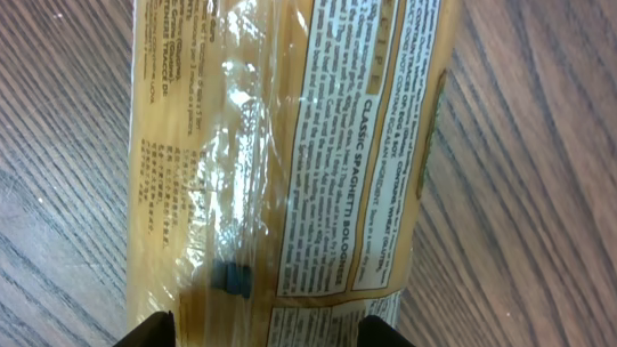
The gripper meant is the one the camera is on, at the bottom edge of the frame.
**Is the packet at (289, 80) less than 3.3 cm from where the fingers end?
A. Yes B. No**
B. No

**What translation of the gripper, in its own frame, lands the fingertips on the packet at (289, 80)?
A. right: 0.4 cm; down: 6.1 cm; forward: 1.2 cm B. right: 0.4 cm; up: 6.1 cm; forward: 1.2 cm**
B. right: 0.4 cm; up: 6.1 cm; forward: 1.2 cm

